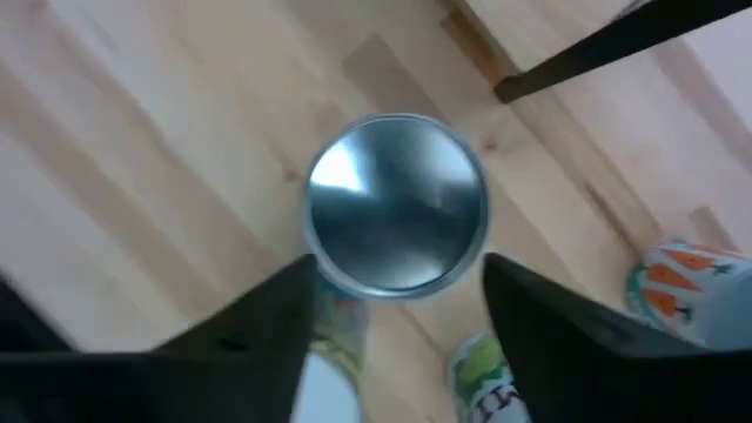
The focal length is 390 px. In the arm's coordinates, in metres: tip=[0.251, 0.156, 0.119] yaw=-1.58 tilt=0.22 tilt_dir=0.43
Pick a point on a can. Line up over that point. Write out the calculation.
Can: at (397, 220)
Where the gripper would land: (409, 243)
Error right in the picture ≈ -0.005 m
Error up in the picture ≈ 0.008 m
Picture right, in the arm's axes = (cos(yaw), sin(yaw)) = (cos(-1.58), sin(-1.58)) = (-0.009, -1.000)
Picture up, in the arm's axes = (-sin(yaw), cos(yaw)) = (1.000, -0.009)
Move = error right * picture right + error up * picture up = -0.005 * (-0.009, -1.000) + 0.008 * (1.000, -0.009) = (0.008, 0.005) m
Goal = tip + move = (0.251, 0.156) + (0.008, 0.005) = (0.259, 0.161) m
Length of the move = sqrt(0.008^2 + 0.005^2) = 0.009 m
Lined up before moving (within 0.02 m)? 0.009 < 0.02, so yes
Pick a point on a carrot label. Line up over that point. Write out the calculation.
Carrot label: at (675, 288)
Where the gripper would land: (409, 243)
Error right in the picture ≈ 0.135 m
Error up in the picture ≈ -0.035 m
Picture right, in the arm's axes = (cos(yaw), sin(yaw)) = (cos(-1.58), sin(-1.58)) = (-0.009, -1.000)
Picture up, in the arm's axes = (-sin(yaw), cos(yaw)) = (1.000, -0.009)
Move = error right * picture right + error up * picture up = 0.135 * (-0.009, -1.000) + (-0.035) * (1.000, -0.009) = (-0.036, -0.135) m
Goal = tip + move = (0.251, 0.156) + (-0.036, -0.135) = (0.215, 0.021) m
Length of the move = sqrt((-0.036)^2 + (-0.135)^2) = 0.140 m
Lined up before moving (within 0.02 m)? 0.140 >= 0.02, so no
